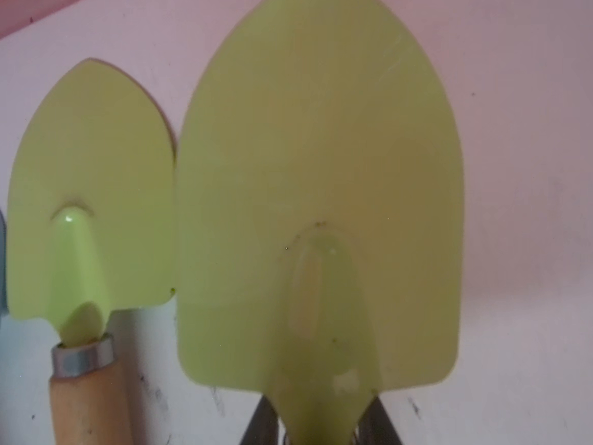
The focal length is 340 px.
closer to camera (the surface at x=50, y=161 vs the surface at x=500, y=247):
The surface at x=500, y=247
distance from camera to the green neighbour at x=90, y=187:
13.0cm
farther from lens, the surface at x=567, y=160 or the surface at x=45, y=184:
The surface at x=45, y=184
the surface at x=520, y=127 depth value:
10.8cm
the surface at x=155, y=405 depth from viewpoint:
14.0cm
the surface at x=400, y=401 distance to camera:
11.7cm
